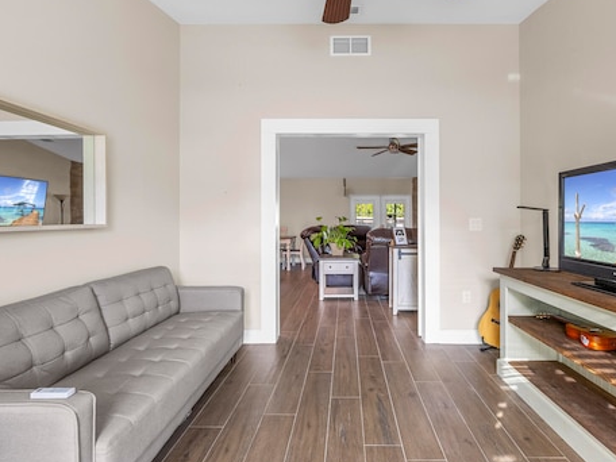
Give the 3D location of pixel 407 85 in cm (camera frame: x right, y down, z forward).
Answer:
(95, -137, 319)

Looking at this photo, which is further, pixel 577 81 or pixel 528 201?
pixel 528 201

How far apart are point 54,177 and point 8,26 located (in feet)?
2.52

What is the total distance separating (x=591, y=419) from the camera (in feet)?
5.44

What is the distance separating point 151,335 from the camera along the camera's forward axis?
7.75ft

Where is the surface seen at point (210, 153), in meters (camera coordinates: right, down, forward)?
(-0.91, -0.74, 3.47)

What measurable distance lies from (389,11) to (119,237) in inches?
113

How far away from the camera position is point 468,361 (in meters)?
2.81

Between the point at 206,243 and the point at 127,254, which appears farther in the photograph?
the point at 206,243

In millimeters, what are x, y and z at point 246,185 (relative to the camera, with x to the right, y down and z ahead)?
(-562, -434, 3432)

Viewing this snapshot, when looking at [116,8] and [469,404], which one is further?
[116,8]

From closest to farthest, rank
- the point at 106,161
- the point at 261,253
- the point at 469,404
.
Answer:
1. the point at 469,404
2. the point at 106,161
3. the point at 261,253

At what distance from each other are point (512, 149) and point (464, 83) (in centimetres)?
77

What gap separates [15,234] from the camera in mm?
1971

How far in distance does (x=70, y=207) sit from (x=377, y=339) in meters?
2.66

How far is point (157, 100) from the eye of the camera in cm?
315

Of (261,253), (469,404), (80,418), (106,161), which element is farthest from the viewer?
(261,253)

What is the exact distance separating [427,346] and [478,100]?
2355mm

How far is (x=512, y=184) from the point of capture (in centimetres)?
311

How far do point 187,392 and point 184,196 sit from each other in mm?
2062

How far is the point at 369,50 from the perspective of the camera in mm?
3216

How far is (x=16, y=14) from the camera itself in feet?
6.44

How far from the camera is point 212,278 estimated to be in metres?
3.51
